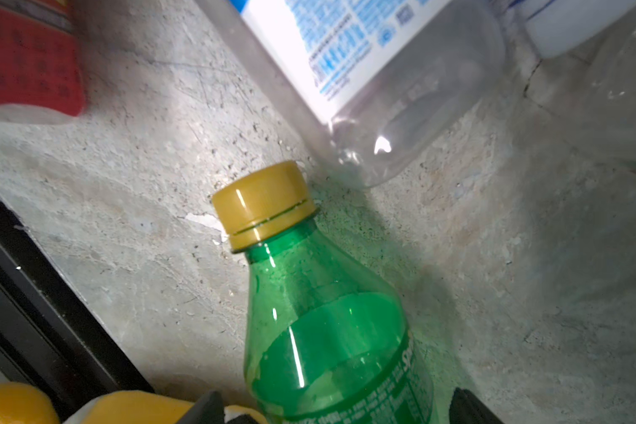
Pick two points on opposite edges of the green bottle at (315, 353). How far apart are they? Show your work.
Physical span ≈ 5.6 cm
Edges: (245, 381), (406, 318)
Span in the image = √((406 - 245)² + (381 - 318)²) = 173 px
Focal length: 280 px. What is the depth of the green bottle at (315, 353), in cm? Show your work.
Distance = focal length × physical span / span in the image = 280 × 5.6 / 173 = 9.1 cm
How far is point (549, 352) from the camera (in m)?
0.139
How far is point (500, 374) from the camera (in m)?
0.145
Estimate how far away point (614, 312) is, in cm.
13.1
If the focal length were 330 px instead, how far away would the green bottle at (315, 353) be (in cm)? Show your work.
Distance = focal length × physical span / span in the image = 330 × 5.6 / 173 = 10.7 cm
